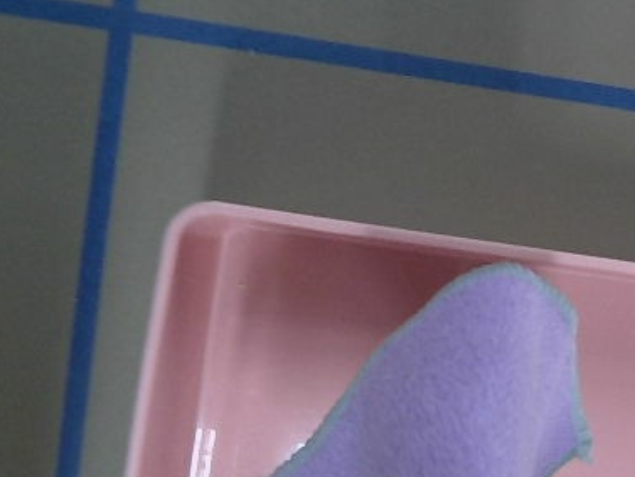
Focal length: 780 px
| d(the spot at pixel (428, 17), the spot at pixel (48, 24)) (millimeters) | 168 |
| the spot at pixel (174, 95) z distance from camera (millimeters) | 357 |
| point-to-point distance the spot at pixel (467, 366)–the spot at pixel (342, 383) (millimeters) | 170 |
